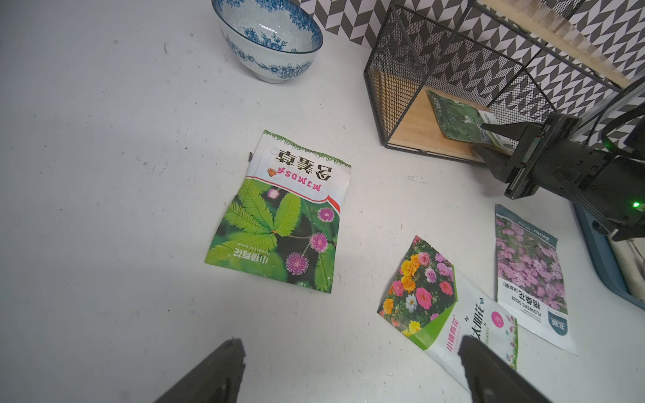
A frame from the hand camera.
the blue-and-white bowl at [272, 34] alignment move from the gripper's centerline: 3 in left, 6 in up
left or right from the fingertips to the bright flower seed bag at [276, 235]: Left
axial distance tip to the blue-and-white bowl: 12 in
tool tip to the bright flower seed bag at [276, 235] along axis: 4 in
